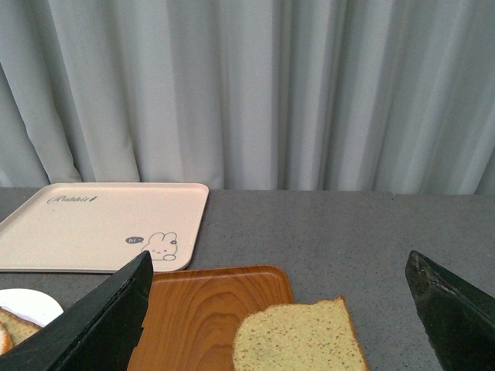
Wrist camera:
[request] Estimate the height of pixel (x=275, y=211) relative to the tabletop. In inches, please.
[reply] 0.0 inches
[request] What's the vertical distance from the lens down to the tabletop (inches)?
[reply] 14.0 inches
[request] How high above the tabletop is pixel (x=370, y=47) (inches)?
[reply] 11.7 inches
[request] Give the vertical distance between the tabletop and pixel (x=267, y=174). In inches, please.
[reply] 1.6 inches
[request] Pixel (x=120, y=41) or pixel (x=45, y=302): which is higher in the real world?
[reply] pixel (x=120, y=41)
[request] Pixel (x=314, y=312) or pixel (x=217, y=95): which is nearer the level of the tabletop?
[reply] pixel (x=314, y=312)
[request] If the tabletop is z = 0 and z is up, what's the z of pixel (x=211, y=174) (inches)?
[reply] 1.5 inches
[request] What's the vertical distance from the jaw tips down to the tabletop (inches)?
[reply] 11.2 inches
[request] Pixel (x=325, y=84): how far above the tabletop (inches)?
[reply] 9.2 inches
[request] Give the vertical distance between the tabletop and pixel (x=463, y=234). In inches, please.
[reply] 0.0 inches
